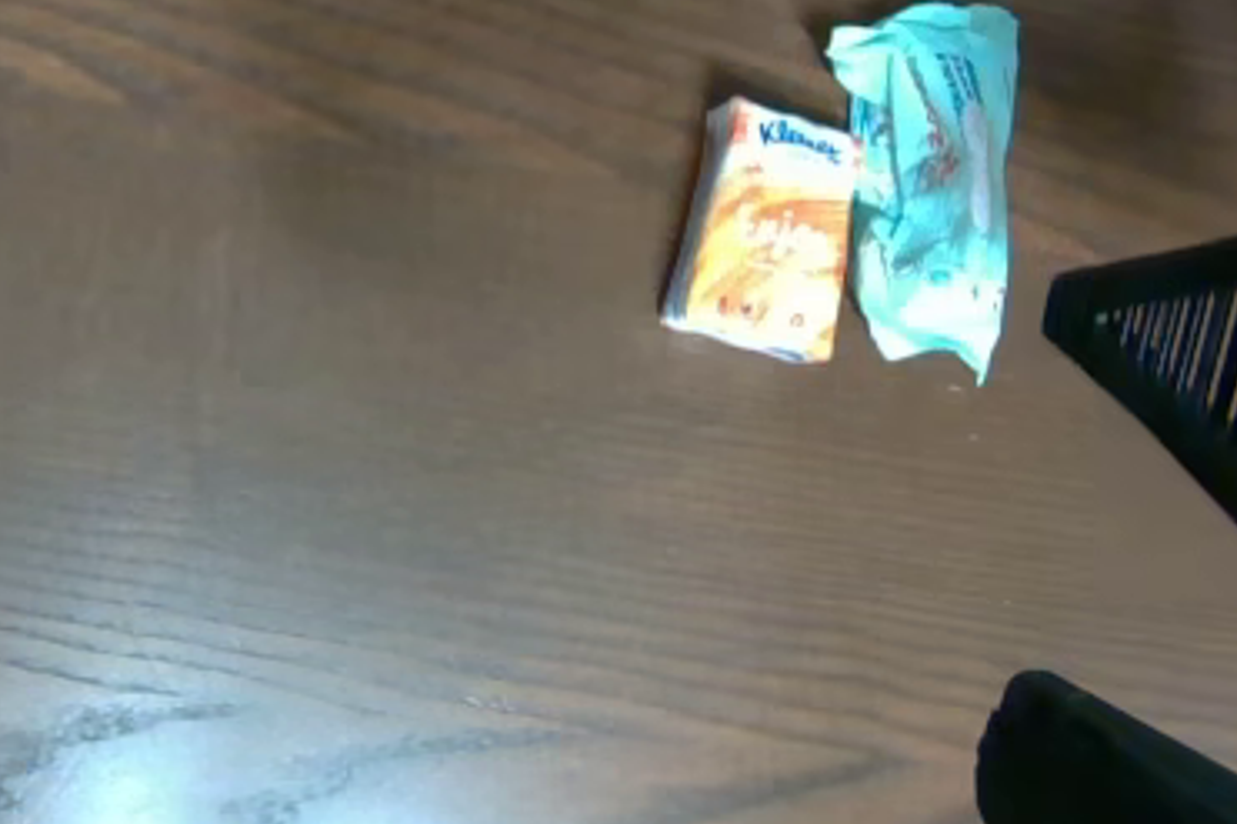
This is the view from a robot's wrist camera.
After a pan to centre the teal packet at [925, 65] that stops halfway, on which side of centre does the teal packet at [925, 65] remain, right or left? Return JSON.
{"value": "right"}
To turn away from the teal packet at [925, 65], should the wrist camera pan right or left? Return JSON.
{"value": "left"}
